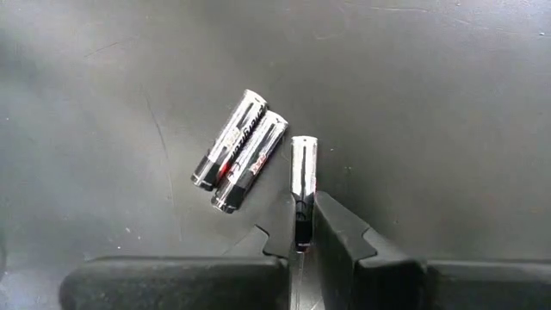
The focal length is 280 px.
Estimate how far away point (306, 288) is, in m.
0.107
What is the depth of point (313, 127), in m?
0.112
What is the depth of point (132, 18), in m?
0.121
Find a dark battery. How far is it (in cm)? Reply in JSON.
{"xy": [303, 143], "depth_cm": 10.7}
